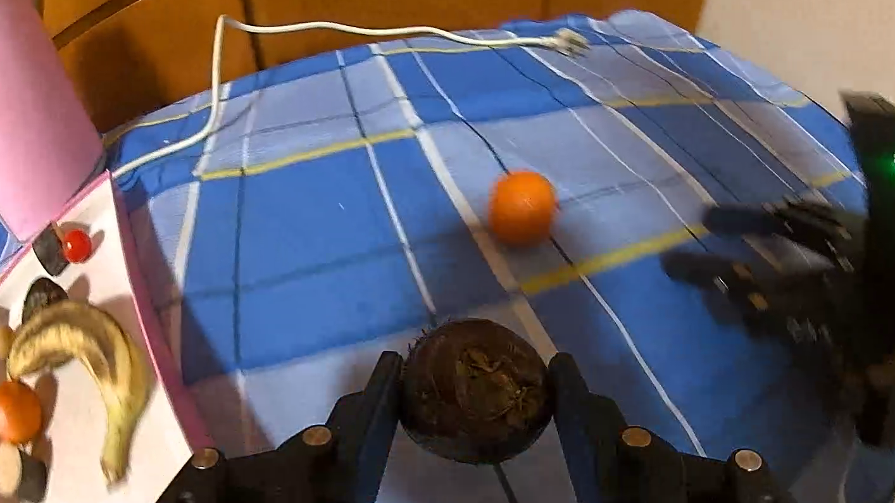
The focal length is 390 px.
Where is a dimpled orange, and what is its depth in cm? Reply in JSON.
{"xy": [521, 204], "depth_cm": 18.5}
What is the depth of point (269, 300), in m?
0.17
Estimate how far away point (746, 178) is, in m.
0.27
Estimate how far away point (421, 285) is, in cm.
18.6
